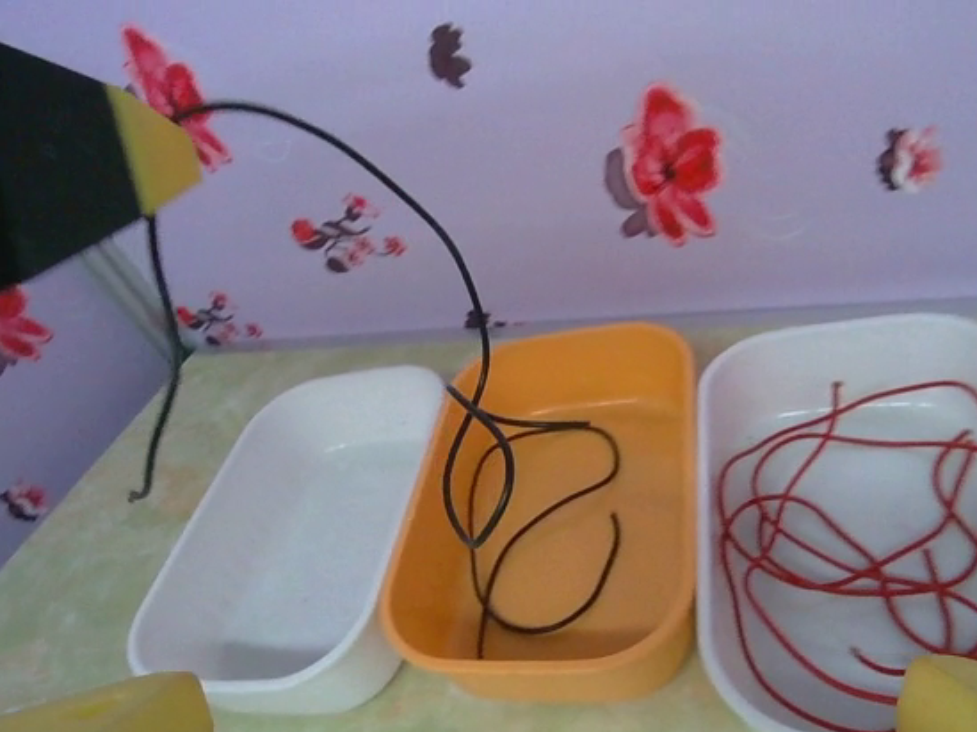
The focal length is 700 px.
Would the white plastic tub at (262, 597) survive a crop that discards the left half of the image? Answer: No
To grab the white plastic tub at (262, 597), should the gripper move toward the right or left side of the image? Answer: Left
